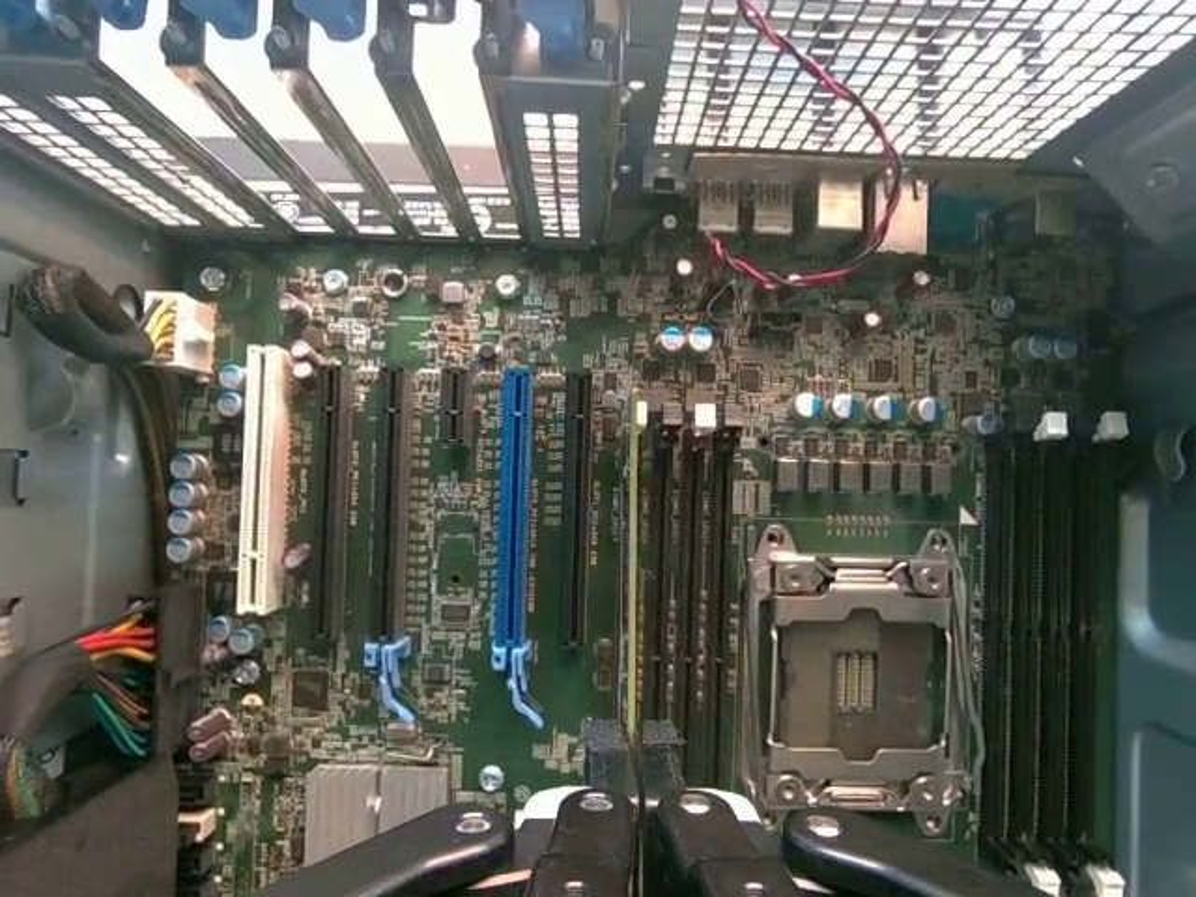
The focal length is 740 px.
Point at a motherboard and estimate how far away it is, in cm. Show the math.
Location: (574, 484)
Edge pixels: (179, 573), (985, 525)
Span in the image = sqrt((985 - 179)^2 + (573 - 525)^2) = 807 px
Physical span: about 27.3 cm
Depth = focal length * physical span / span in the image = 740 * 27.3 / 807 = 25.0 cm
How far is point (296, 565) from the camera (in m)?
0.235
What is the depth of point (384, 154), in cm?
18.4
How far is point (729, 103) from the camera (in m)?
0.189
